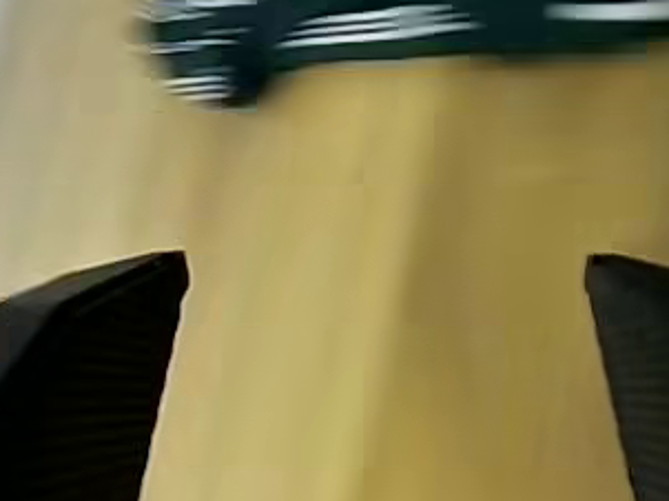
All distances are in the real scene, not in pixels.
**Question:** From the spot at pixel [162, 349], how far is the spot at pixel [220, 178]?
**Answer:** 187mm.

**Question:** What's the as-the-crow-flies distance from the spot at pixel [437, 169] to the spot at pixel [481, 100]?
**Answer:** 23mm.

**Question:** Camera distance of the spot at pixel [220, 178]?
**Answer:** 274mm.

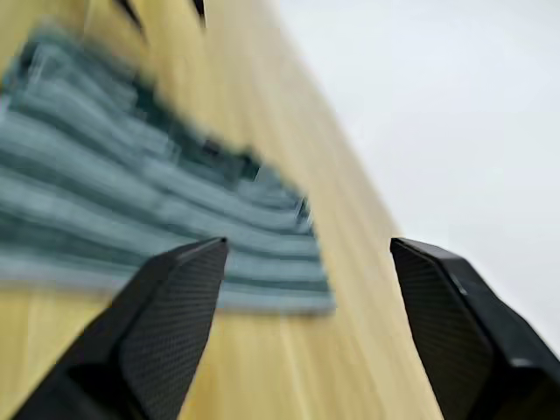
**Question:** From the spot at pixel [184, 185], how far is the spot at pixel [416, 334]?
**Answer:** 249mm.

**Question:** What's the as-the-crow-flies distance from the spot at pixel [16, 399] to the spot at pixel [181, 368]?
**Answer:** 131mm.

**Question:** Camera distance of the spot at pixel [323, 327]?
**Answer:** 295mm.

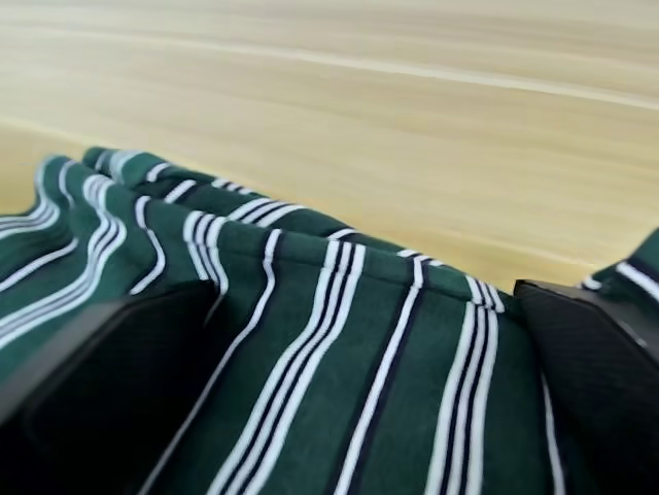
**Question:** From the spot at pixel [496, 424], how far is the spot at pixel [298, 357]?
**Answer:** 48mm.

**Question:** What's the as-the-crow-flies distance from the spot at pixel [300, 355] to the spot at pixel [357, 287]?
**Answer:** 24mm.

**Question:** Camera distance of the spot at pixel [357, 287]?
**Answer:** 89mm.

